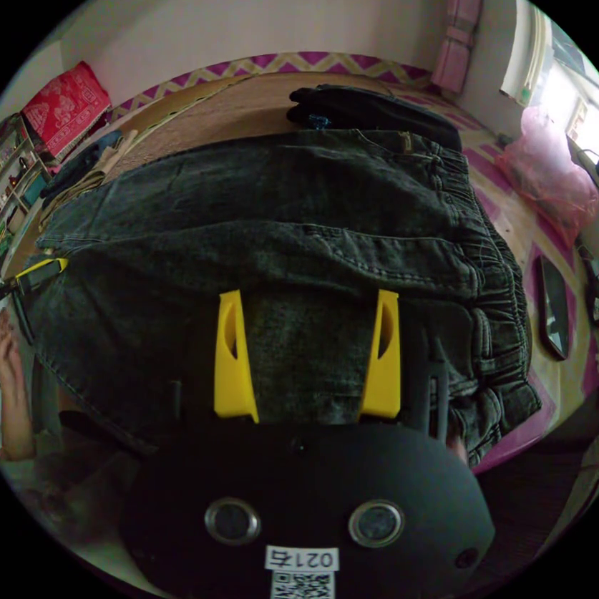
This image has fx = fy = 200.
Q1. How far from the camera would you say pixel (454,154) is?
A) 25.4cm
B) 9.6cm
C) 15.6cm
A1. A

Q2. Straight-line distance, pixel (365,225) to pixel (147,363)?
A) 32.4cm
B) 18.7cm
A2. A

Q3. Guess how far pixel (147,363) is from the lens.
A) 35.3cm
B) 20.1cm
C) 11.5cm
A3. B

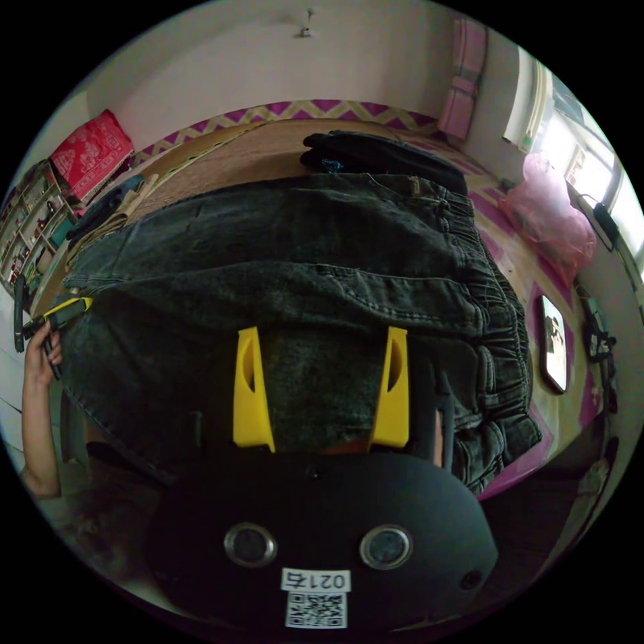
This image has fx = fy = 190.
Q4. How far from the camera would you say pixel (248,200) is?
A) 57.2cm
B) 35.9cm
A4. B

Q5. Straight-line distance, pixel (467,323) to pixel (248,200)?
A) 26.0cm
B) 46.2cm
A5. B

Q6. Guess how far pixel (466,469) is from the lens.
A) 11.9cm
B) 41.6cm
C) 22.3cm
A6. A

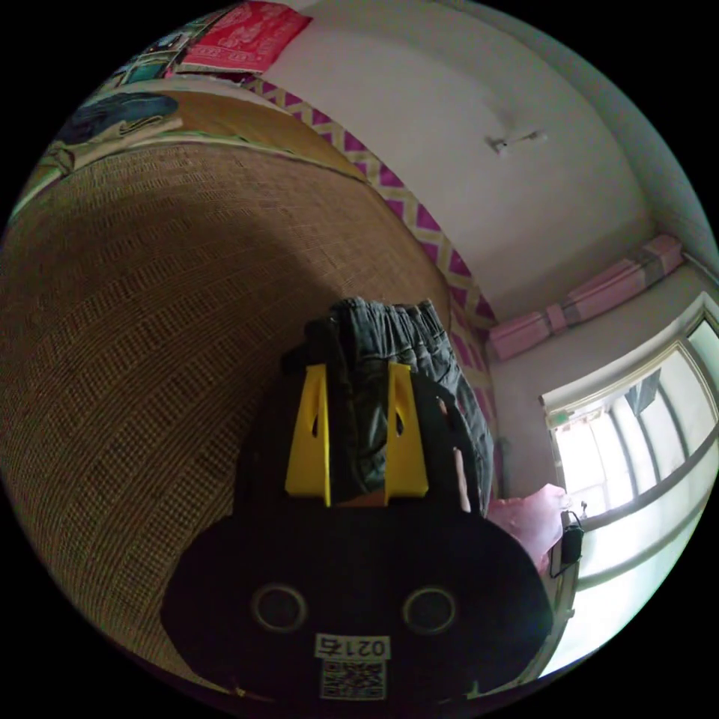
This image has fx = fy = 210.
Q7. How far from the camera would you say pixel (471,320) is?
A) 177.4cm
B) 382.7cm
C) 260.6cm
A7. A

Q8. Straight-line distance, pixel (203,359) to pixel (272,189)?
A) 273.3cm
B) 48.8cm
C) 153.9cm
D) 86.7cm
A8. B

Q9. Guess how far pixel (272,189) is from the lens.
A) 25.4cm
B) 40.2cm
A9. B

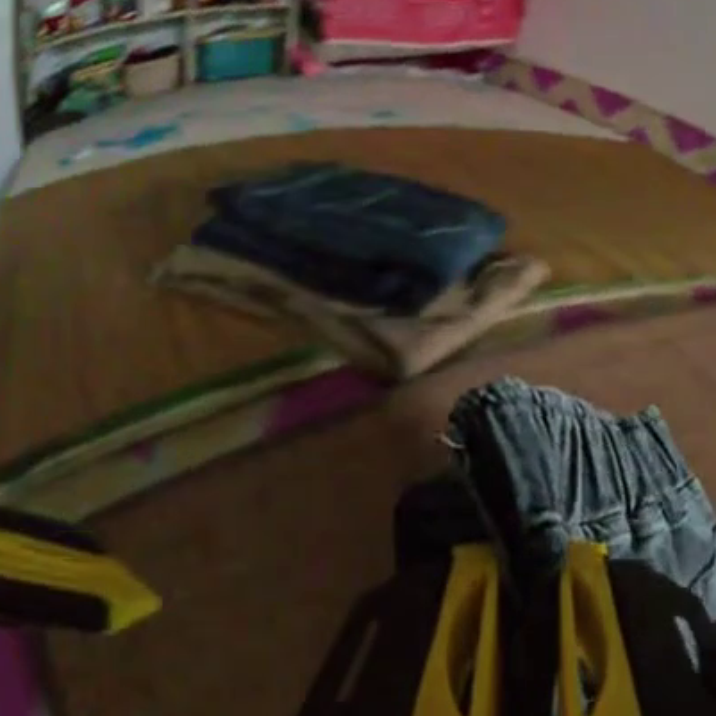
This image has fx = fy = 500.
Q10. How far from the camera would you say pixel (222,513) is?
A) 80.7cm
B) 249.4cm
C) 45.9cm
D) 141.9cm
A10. C

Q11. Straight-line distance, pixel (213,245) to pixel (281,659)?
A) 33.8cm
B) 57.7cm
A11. B

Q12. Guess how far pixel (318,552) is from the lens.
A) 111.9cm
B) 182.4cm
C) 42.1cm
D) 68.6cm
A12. C

